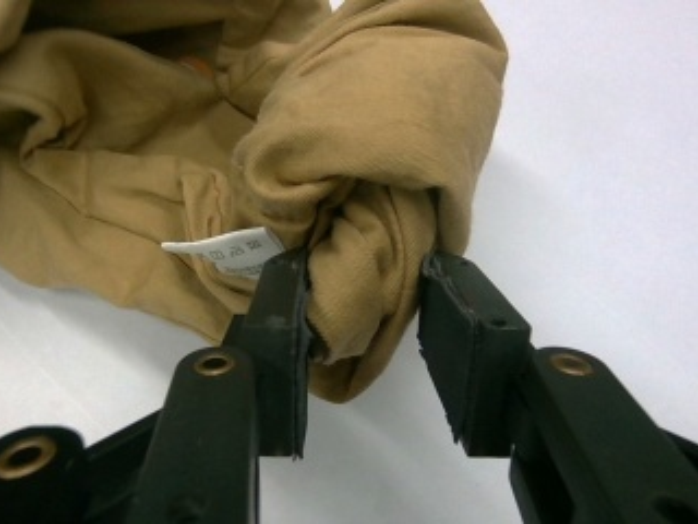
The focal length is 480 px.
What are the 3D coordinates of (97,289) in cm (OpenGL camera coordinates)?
(-7.1, -0.8, -13.0)

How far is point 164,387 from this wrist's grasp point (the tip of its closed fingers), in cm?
7.2

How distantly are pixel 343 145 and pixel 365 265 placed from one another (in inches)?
0.92

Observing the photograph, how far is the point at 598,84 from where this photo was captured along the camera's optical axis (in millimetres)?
217

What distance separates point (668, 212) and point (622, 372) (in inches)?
2.88

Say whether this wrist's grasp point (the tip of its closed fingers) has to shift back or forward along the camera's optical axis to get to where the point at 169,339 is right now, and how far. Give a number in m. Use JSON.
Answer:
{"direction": "forward", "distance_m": 0.027}

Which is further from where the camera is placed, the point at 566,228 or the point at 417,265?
the point at 566,228

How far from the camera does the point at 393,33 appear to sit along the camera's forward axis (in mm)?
103

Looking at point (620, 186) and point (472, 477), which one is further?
point (620, 186)

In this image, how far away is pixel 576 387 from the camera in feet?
0.217

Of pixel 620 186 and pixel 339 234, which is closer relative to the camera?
pixel 339 234

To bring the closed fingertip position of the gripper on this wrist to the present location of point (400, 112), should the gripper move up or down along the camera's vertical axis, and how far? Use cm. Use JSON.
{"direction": "up", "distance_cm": 3.5}

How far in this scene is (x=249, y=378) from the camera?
0.065 metres

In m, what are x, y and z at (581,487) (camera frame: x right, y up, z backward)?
(0.026, -0.025, -0.054)

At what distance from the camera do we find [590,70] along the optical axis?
220 millimetres

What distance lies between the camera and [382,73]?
0.096 m

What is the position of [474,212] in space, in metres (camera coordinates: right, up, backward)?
(0.047, 0.018, -0.181)

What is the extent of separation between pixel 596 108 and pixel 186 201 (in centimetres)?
17.9

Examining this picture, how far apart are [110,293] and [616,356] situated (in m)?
0.164

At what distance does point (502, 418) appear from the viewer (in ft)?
0.254

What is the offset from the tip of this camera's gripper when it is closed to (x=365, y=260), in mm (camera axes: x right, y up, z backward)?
(0, 7, 20)

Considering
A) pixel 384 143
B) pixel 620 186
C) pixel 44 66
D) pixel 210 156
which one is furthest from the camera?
pixel 620 186

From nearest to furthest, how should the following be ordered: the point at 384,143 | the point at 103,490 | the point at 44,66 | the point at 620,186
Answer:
the point at 103,490
the point at 384,143
the point at 44,66
the point at 620,186

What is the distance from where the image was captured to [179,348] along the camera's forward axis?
0.139m

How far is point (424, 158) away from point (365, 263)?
0.075ft

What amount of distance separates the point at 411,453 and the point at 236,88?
133mm

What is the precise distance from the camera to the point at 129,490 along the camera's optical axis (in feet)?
0.201
